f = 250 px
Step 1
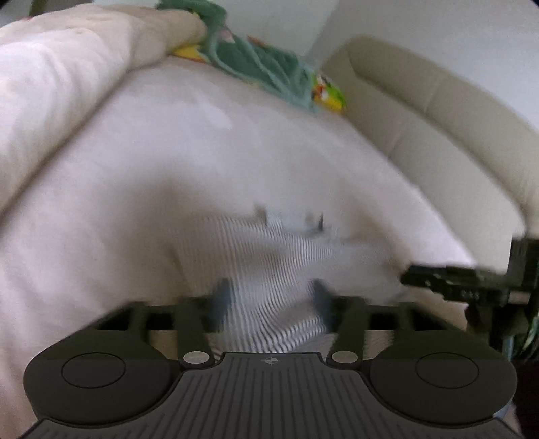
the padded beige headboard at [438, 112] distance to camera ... 84.5 cm.
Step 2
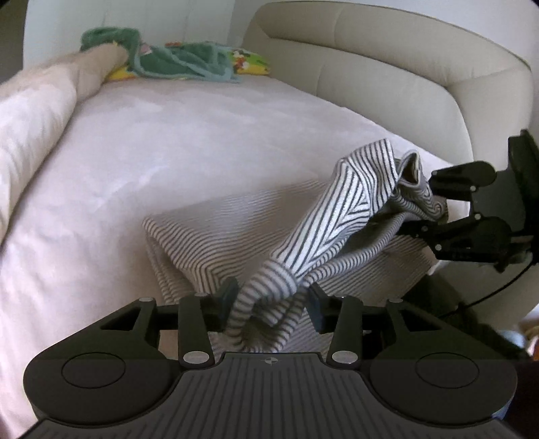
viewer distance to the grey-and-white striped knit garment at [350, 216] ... 14.8 cm.
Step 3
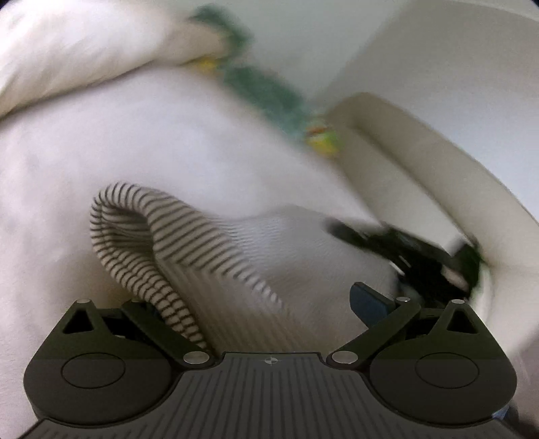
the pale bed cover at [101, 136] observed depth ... 23.4 cm.
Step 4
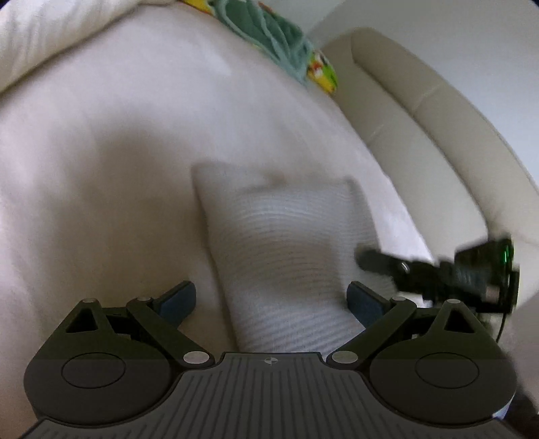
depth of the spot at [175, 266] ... 15.3 cm.
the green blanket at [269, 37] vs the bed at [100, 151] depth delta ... 65.2 cm.
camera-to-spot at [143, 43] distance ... 28.4 cm.
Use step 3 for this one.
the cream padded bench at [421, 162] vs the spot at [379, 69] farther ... The spot at [379, 69].
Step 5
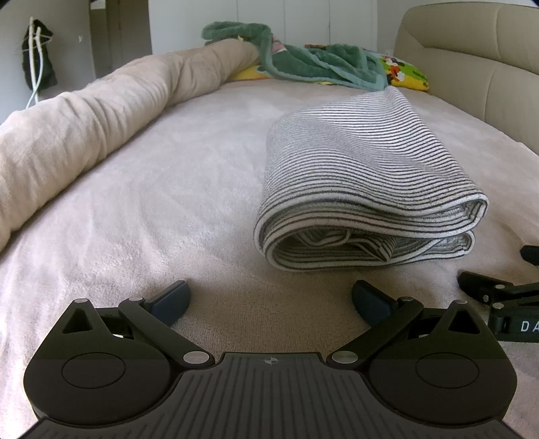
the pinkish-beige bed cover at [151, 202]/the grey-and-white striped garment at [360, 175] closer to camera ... The grey-and-white striped garment.
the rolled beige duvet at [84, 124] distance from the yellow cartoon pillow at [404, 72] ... 126.3 cm.
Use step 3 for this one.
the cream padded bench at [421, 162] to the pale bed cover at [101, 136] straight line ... 119.9 cm.
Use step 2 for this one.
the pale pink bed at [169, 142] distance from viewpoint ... 43.6 cm.
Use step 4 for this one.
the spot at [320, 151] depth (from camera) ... 49.9 cm.
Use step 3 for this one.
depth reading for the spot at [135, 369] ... 5.2 cm.
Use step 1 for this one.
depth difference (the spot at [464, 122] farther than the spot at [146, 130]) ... 40.0 cm.
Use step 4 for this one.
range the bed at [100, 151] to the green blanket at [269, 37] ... 95.1 cm.
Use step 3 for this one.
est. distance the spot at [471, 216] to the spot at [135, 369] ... 107.3 cm.
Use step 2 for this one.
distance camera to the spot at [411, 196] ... 21.1 cm.
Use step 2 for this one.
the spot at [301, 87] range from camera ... 121.5 cm.
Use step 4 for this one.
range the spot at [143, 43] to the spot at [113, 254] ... 35.7 cm.
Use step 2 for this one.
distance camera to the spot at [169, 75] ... 95.6 cm.
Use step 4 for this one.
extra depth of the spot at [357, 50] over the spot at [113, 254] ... 111.6 cm.
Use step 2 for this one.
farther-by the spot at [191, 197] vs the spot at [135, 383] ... 25.7 cm.
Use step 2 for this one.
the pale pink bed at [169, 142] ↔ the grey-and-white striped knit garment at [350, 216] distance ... 40.5 cm.
